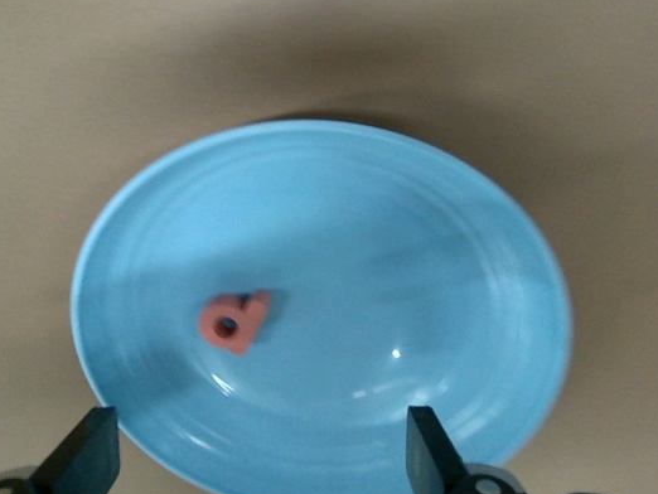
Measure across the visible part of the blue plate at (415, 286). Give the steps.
Actual size ≈ 19.1 cm
Edges: (72, 318), (569, 318)
Apparent size = 569 - 72 = 497 px
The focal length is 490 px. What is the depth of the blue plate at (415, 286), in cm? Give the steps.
Depth = focal length · actual size / apparent size = 490 · 19.1 / 497 = 18.8 cm
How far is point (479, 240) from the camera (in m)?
0.179
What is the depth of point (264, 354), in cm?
21.9
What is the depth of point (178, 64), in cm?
17.5
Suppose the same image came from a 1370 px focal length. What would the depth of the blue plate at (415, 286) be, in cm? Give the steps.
Depth = focal length · actual size / apparent size = 1370 · 19.1 / 497 = 52.6 cm
